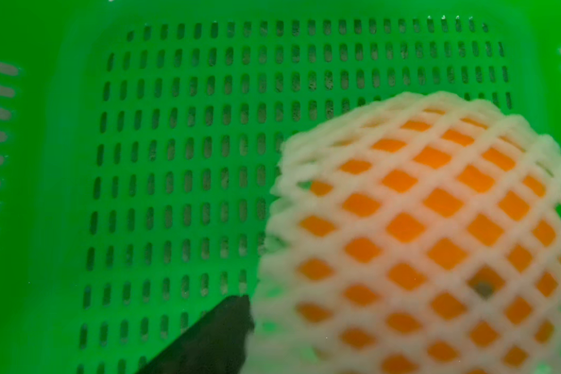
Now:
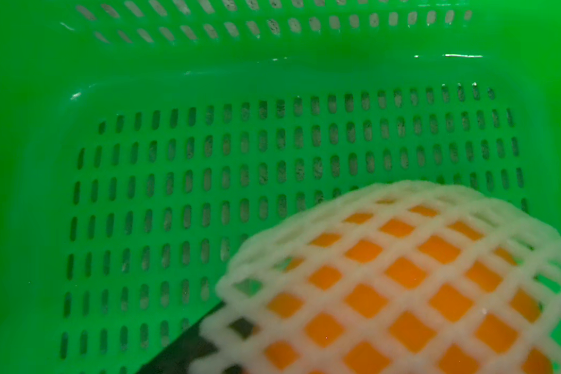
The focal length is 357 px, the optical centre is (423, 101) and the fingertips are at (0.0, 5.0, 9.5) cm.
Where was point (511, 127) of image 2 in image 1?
[502, 57]
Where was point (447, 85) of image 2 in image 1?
[446, 17]
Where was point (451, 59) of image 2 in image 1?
out of view
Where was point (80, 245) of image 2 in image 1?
[110, 136]
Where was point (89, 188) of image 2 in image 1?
[118, 87]
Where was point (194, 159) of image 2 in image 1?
[216, 66]
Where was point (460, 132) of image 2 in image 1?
[457, 58]
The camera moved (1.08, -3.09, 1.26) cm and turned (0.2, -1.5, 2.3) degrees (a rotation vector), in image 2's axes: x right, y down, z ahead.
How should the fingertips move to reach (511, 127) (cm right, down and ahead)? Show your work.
Same point in image 1: (502, 57)
Lens distortion: small
Corrected for the turn = (502, 57) rotated by (-0.2, 1.5, -2.3) degrees = (510, 55)
Shift in y = 55 - 127 = -72 px
Pixels from centre = 55 - 101 = -46 px
Depth = (focal length * move down - pixels from centre * move ahead) / shift = (357 * (-3.09) - (-46) * 1.26) / (-72) = (-1103.13 - (-57.96)) / (-72) = -1045.17 / (-72) = 14.5 cm
Right of the camera = (x - centre x) * depth / focal length = (511 - 423) * 14.5 / 357 = 3.6 cm
Down from the camera = (y - centre y) * depth / focal length = (127 - 101) * 14.5 / 357 = 1.1 cm
Offset = (right, down, depth) - fingertips = (3.6, 1.1, 14.5) - (0.0, 5.0, 9.5) = (3.6, -3.9, 5.0) cm
Between the fingers? no
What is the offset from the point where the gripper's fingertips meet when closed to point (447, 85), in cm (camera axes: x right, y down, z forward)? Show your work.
Same point in image 1: (446, 17)
Lens distortion: small
Corrected for the turn = (446, 17) rotated by (-0.2, 1.5, -2.3) degrees = (452, 17)
Shift in y = 17 - 85 = -68 px
Pixels from centre = 17 - 101 = -84 px
Depth = (focal length * move down - pixels from centre * move ahead) / shift = (357 * (-3.09) - (-84) * 1.26) / (-68) = (-1103.13 - (-105.84)) / (-68) = -997.29 / (-68) = 14.7 cm
Right of the camera = (x - centre x) * depth / focal length = (447 - 423) * 14.7 / 357 = 1.0 cm
Down from the camera = (y - centre y) * depth / focal length = (85 - 101) * 14.7 / 357 = -0.7 cm
Offset = (right, down, depth) - fingertips = (1.0, -0.7, 14.7) - (0.0, 5.0, 9.5) = (1.0, -5.7, 5.2) cm
Between the fingers? no
